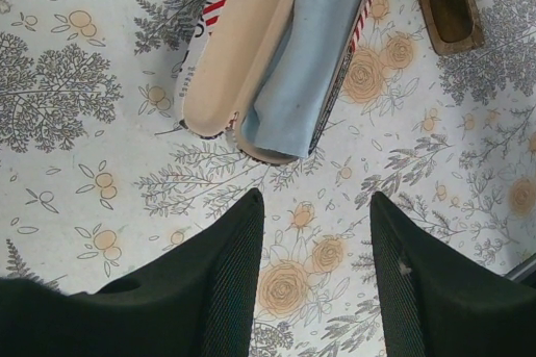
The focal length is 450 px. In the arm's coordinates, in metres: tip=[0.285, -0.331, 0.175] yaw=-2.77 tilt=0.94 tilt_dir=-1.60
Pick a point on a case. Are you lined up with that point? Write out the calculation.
Case: pixel (247, 11)
Where the gripper would land, going straight down: (200, 163)
Offset right in the picture ≈ 0.028 m
Offset up in the picture ≈ 0.100 m
Picture right, in the arm's axes = (cos(yaw), sin(yaw)) = (cos(-2.77), sin(-2.77)) = (-0.932, -0.363)
Picture up, in the arm's axes = (-sin(yaw), cos(yaw)) = (0.363, -0.932)
Move = offset right × picture right + offset up × picture up = 0.028 × (-0.932, -0.363) + 0.100 × (0.363, -0.932) = (0.010, -0.103) m
New position = tip + move = (0.285, -0.331) + (0.010, -0.103) = (0.295, -0.434) m
Length of the move = √(0.010² + (-0.103)²) = 0.103 m
Lined up (within 0.02 m)? 0.103 ≥ 0.02, so no
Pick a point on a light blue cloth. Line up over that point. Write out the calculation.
Light blue cloth: pixel (290, 100)
Where the gripper would land, going straight down: (200, 163)
Offset right in the picture ≈ 0.047 m
Offset up in the picture ≈ 0.041 m
Picture right, in the arm's axes = (cos(yaw), sin(yaw)) = (cos(-2.77), sin(-2.77)) = (-0.932, -0.363)
Picture up, in the arm's axes = (-sin(yaw), cos(yaw)) = (0.363, -0.932)
Move = offset right × picture right + offset up × picture up = 0.047 × (-0.932, -0.363) + 0.041 × (0.363, -0.932) = (-0.029, -0.055) m
New position = tip + move = (0.285, -0.331) + (-0.029, -0.055) = (0.256, -0.386) m
Length of the move = √((-0.029)² + (-0.055)²) = 0.062 m
Lined up before the move (within 0.02 m)? 0.062 ≥ 0.02, so no
